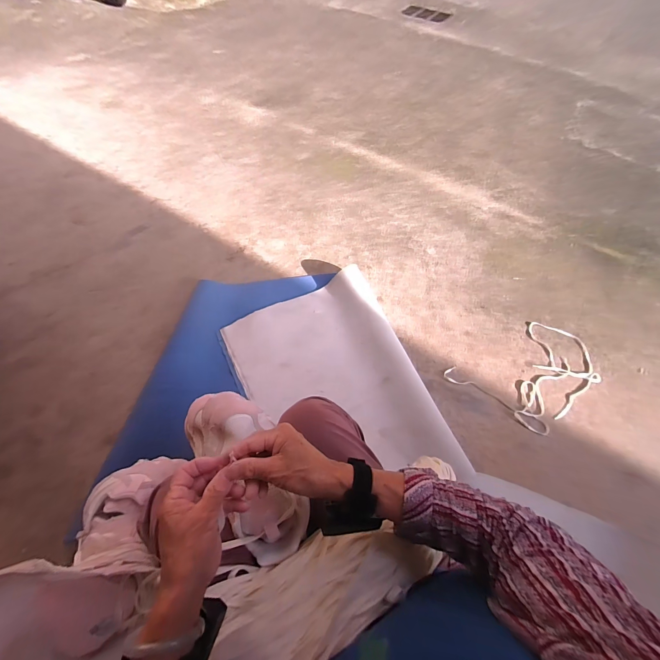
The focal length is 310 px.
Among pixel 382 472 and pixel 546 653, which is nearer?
pixel 546 653

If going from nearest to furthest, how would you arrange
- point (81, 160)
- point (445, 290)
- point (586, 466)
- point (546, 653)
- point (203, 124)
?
point (546, 653), point (586, 466), point (445, 290), point (81, 160), point (203, 124)

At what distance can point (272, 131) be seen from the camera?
6.471 ft

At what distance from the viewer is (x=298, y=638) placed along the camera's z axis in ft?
1.160

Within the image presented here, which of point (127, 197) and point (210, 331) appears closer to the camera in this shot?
point (210, 331)

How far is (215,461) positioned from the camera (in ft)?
1.210

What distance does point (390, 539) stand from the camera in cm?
39.3

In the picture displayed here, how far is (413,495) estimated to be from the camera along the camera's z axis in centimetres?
33.5

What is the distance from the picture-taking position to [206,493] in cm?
33.5

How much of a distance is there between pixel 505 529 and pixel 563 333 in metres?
1.228

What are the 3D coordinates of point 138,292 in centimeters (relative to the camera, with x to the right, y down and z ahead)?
(-73.7, -14.2, 120.6)

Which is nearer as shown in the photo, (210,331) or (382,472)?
(382,472)

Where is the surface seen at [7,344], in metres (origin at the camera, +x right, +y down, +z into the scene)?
(-1.036, 0.046, 1.005)

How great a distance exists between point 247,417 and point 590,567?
40.1 cm

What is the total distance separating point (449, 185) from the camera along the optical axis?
181.6cm

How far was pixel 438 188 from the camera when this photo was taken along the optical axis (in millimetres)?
1787

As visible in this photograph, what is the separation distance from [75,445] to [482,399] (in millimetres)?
1201

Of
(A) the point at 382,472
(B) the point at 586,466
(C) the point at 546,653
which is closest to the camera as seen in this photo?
(C) the point at 546,653

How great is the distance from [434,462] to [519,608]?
0.225 metres

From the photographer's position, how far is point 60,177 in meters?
1.602

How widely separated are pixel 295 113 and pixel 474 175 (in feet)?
4.217

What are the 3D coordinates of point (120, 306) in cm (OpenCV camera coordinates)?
(-77.7, -8.6, 116.3)

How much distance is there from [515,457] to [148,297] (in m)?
1.380
